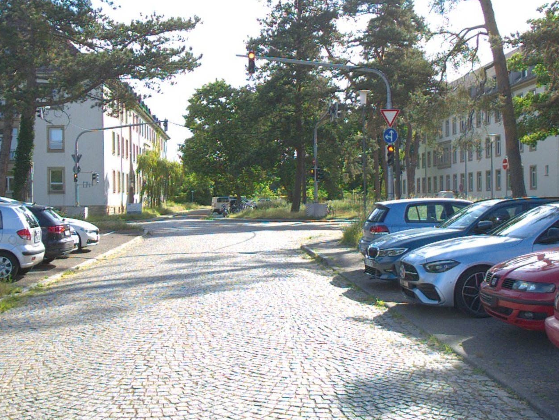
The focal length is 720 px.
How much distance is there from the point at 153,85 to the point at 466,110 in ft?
49.3

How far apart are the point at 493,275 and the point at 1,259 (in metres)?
9.38

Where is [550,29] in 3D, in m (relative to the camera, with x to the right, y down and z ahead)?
(5.97, -3.79, 16.12)

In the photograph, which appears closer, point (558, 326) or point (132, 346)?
point (558, 326)

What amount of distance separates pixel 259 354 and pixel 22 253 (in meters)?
8.12

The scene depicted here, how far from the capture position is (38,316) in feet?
32.3

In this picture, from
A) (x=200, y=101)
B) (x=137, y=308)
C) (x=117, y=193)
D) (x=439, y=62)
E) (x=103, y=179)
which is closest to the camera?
(x=137, y=308)

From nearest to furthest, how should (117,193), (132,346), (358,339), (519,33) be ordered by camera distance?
(132,346) → (358,339) → (519,33) → (117,193)

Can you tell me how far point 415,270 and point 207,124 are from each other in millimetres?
65376

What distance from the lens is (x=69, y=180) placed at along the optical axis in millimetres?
61817

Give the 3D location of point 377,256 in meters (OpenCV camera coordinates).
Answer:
(1.70, 0.78, 12.67)

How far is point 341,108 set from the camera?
164 ft

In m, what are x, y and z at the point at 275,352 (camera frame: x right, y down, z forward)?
(-0.04, 1.37, 7.31)

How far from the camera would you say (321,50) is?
60171mm

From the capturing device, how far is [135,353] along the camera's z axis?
280 inches

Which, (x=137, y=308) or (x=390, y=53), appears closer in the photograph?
(x=137, y=308)

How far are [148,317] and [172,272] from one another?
6.05 meters

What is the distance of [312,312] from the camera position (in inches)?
387

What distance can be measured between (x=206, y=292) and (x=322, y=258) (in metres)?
6.90

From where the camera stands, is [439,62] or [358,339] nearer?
[358,339]

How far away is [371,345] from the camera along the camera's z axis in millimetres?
7681

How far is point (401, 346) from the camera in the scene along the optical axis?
7814mm

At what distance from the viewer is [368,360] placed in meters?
6.97
